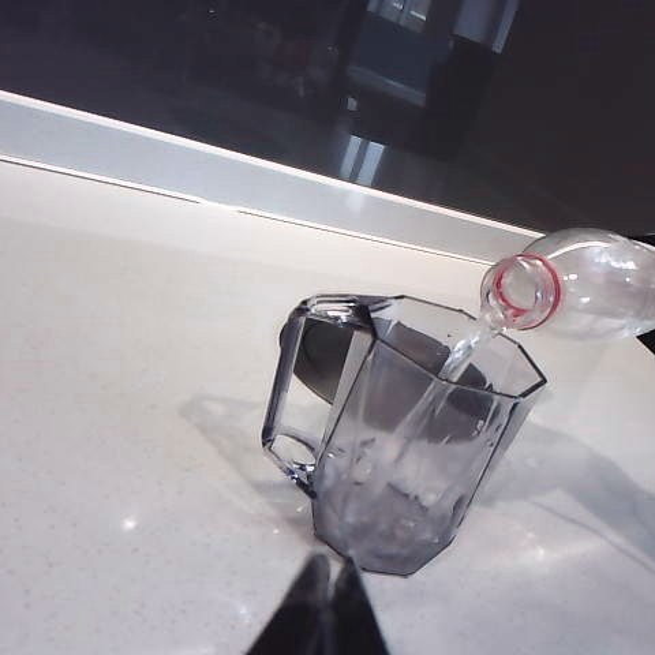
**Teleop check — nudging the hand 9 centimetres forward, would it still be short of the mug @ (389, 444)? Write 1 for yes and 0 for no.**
1

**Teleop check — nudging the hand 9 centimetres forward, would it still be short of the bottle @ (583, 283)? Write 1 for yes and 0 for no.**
1

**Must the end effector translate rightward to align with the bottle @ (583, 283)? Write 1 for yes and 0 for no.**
1

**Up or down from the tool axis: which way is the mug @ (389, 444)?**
down

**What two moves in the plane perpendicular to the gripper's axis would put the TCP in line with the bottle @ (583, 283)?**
right: 9.2 centimetres, then down: 3.7 centimetres

